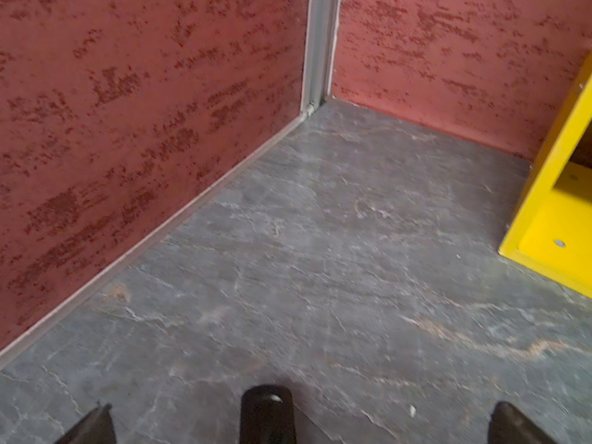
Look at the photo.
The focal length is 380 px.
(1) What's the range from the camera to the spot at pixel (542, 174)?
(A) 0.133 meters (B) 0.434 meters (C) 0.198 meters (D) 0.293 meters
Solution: D
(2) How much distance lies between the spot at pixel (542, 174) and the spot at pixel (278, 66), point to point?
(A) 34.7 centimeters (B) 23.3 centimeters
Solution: A
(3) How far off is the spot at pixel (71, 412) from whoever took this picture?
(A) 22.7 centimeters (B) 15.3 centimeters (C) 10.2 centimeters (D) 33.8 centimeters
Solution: A
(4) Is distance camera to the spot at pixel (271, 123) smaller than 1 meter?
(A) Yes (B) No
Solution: A
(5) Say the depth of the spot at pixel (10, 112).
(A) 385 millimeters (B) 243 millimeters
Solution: B
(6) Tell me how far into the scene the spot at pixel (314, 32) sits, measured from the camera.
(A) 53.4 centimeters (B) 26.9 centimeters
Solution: A
